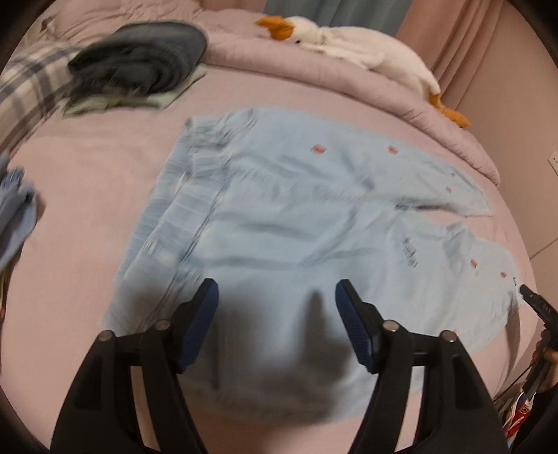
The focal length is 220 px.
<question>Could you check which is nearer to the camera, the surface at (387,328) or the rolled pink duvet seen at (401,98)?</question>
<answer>surface at (387,328)</answer>
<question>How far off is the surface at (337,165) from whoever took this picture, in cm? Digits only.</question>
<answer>22.8</answer>
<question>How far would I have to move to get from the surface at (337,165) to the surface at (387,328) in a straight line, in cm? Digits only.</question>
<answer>19.4</answer>
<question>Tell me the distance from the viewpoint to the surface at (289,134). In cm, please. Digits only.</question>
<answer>24.1</answer>
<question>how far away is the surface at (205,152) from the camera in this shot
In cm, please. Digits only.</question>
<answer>18.5</answer>
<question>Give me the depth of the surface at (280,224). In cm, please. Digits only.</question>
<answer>15.8</answer>
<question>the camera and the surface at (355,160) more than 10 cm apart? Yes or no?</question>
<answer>yes</answer>
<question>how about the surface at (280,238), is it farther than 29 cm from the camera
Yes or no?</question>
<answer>no</answer>
